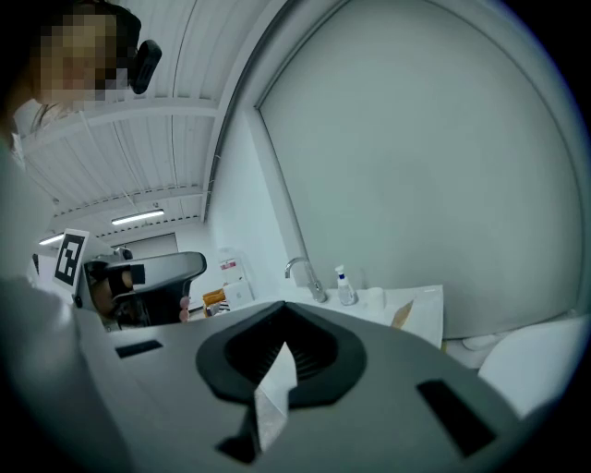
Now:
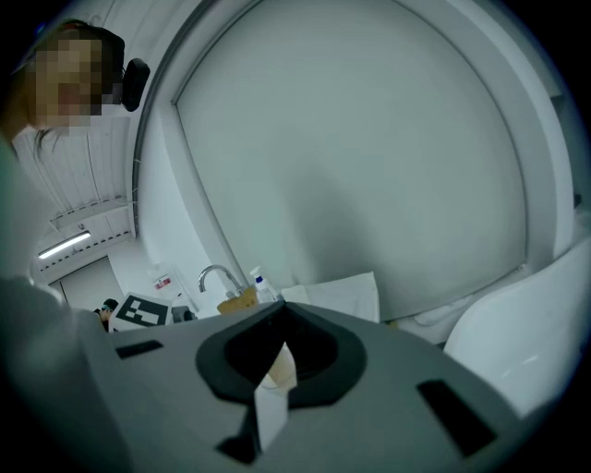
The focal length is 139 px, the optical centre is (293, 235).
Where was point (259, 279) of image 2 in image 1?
[341, 276]
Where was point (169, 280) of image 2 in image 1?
[235, 263]
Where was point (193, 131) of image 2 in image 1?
[278, 136]
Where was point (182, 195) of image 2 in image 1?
[268, 192]
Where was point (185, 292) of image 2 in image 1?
[245, 277]
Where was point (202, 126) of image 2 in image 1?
[289, 132]
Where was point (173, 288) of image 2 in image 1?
[236, 271]
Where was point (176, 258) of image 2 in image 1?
[247, 245]
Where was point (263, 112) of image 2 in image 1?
[355, 126]
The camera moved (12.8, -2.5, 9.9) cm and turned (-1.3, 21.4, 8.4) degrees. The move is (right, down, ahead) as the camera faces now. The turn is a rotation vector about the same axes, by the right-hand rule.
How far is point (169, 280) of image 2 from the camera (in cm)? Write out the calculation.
Match in image 1: (235, 263)
Lens distortion: too large to triangulate
Depth ≈ 114.9 cm
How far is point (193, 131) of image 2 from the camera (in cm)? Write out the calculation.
Match in image 1: (278, 136)
Lens distortion: too large to triangulate
Depth ≈ 69.4 cm
